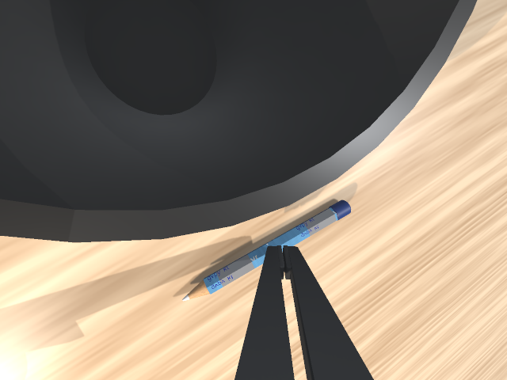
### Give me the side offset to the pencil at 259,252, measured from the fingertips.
Left by 1.2 cm

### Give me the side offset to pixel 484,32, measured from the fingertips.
Right by 15.1 cm

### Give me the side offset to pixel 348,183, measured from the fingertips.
Right by 4.9 cm

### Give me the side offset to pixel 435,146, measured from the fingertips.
Right by 12.5 cm

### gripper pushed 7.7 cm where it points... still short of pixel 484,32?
Yes

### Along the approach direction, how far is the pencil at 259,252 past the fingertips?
Approximately 0.5 cm

